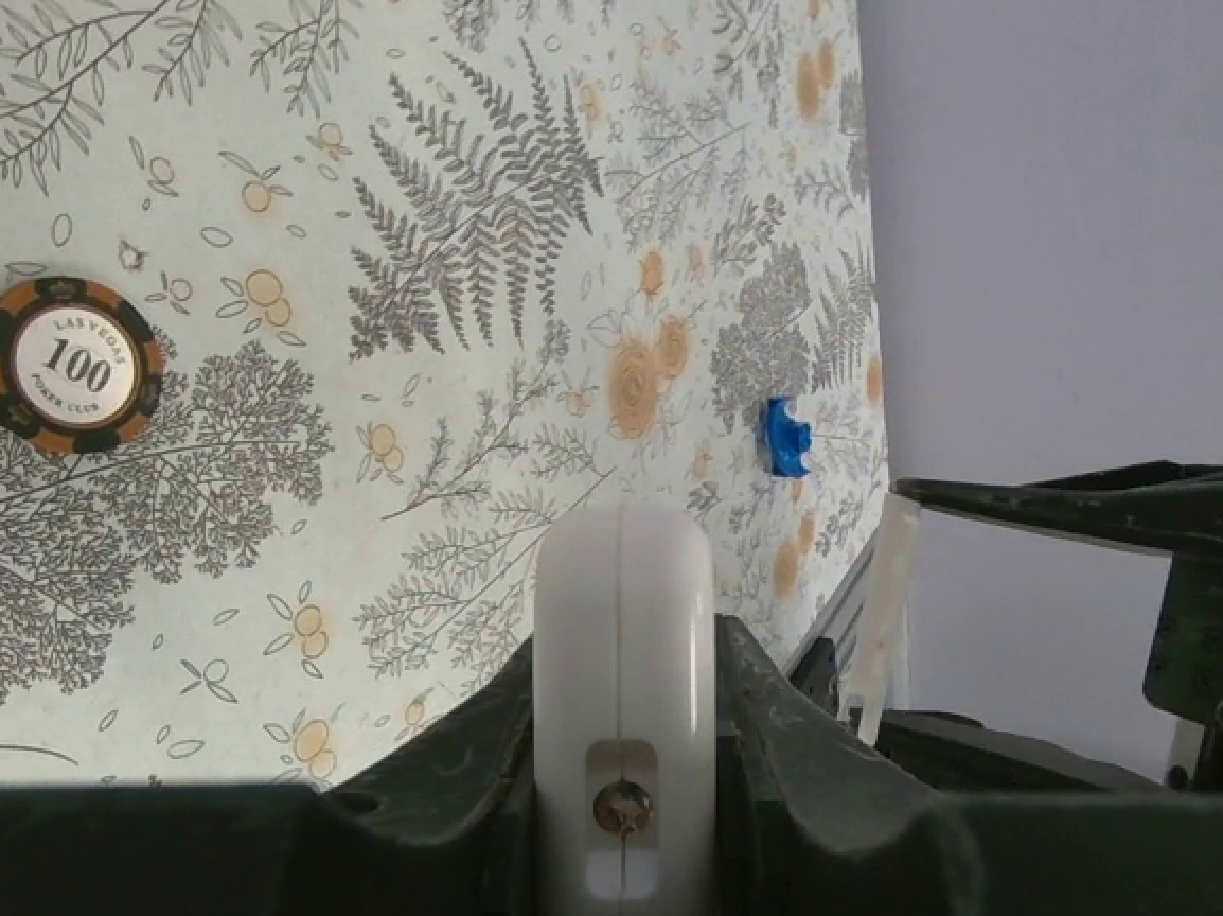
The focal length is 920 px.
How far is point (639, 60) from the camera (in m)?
0.403
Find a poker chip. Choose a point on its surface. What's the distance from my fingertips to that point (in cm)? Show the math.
Where the fingertips would meet: pixel (650, 633), depth: about 14.9 cm
Poker chip: pixel (68, 365), depth: about 20.3 cm
Ahead = object depth - fingertip depth = 20.3 - 14.9 = 5.4 cm
Right of the fingertips: about -13.2 cm
Down from the fingertips: about -5.3 cm
Total distance = sqrt(ahead^2 + right^2 + down^2) = sqrt(5.4^2 + (-13.2)^2 + (-5.3)^2) = 15.2 cm
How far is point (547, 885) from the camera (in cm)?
8.1
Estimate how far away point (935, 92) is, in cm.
66.3
